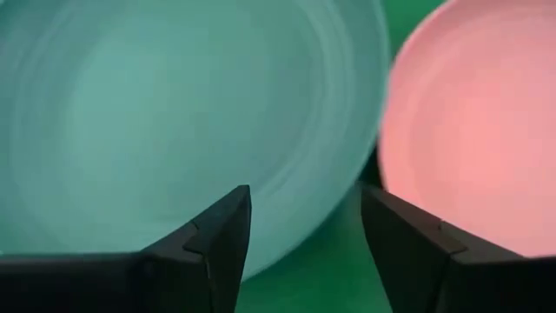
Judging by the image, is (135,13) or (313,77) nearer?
(313,77)

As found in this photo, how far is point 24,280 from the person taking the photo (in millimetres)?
35

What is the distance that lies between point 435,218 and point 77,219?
19.0 cm

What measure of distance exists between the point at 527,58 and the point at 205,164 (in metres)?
0.187

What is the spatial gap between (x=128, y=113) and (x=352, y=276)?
16.8 cm

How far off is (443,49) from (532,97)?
0.170 feet

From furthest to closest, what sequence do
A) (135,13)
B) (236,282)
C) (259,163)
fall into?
(135,13) > (259,163) > (236,282)

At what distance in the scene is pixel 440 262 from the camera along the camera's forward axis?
0.206 feet

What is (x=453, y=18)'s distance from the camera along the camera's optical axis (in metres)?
0.146

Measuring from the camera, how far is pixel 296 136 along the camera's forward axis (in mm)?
162

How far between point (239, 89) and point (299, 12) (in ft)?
0.210

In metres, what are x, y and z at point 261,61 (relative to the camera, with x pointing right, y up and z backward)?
(-0.010, 0.061, -0.178)

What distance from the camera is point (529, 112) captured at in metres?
0.145

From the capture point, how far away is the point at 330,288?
144 mm

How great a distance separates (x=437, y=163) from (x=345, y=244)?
0.063 meters

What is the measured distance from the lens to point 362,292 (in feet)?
0.465

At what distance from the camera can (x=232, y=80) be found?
17.9 centimetres

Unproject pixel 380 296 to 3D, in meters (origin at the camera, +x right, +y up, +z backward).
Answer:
(0.051, -0.069, -0.140)

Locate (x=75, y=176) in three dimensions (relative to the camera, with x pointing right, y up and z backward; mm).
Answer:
(-129, -12, -179)

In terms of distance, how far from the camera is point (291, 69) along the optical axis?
0.568ft

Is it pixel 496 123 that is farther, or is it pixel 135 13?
pixel 135 13

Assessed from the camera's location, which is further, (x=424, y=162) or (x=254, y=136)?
(x=254, y=136)

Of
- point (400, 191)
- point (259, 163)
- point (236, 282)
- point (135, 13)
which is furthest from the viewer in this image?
point (135, 13)
